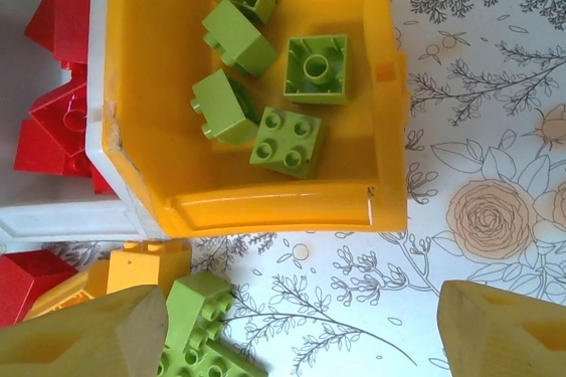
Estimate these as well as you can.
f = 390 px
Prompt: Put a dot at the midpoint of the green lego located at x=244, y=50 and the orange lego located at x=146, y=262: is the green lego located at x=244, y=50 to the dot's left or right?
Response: right

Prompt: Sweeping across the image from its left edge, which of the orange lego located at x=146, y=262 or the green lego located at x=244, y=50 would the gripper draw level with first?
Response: the orange lego

